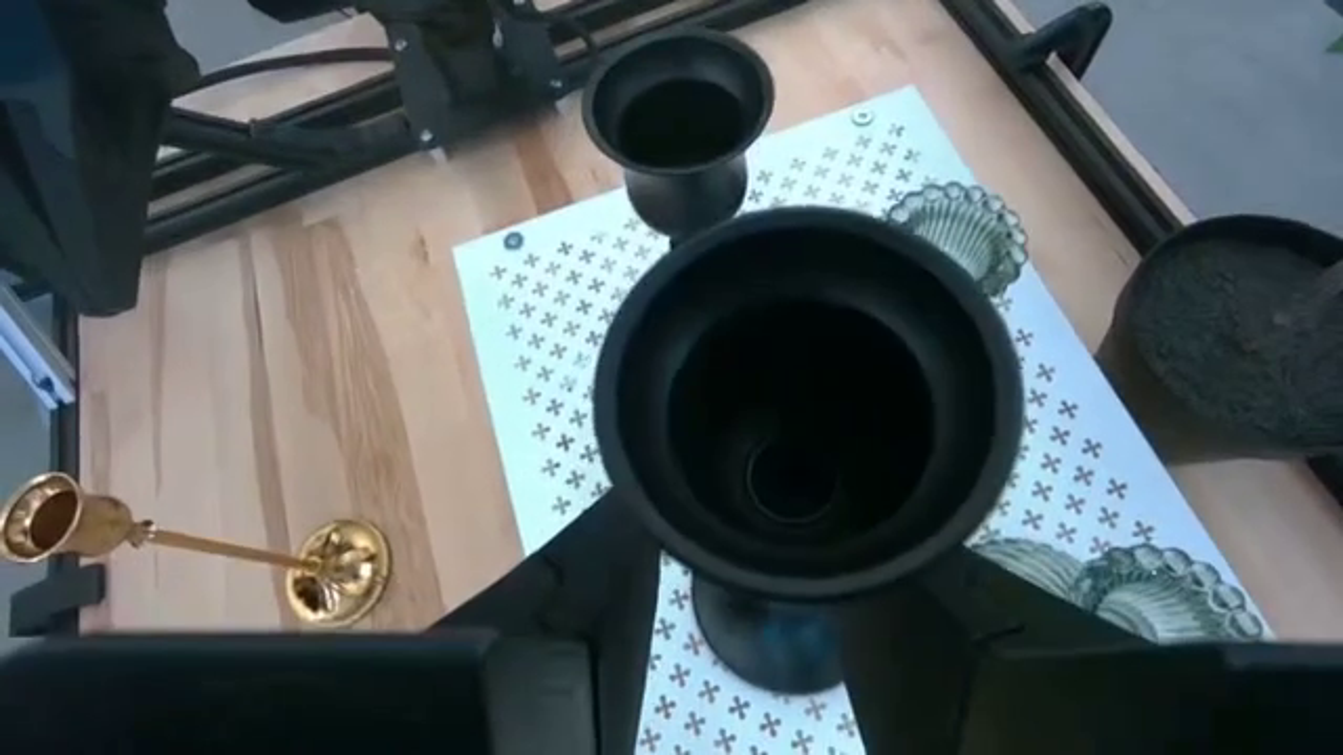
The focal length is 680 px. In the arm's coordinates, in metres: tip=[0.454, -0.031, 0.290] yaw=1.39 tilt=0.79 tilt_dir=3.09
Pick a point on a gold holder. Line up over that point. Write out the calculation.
Gold holder: at (57, 521)
Spot straight below the gripper: (764, 632)
Error right in the image: about -0.260 m
Error up in the image: about 0.027 m
Image right, in the arm's axes = (cos(yaw), sin(yaw)) = (cos(1.39), sin(1.39)) = (0.180, 0.984)
Image up, in the arm's axes = (-sin(yaw), cos(yaw)) = (-0.984, 0.180)
Move = error right * image right + error up * image up = -0.260 * (0.180, 0.984) + 0.027 * (-0.984, 0.180) = (-0.073, -0.251) m
New position = tip + move = (0.454, -0.031) + (-0.073, -0.251) = (0.381, -0.282) m
Distance to move = sqrt((-0.073)^2 + (-0.251)^2) = 0.261 m
Lined up to begin with (within 0.02 m)? 0.261 >= 0.02, so no
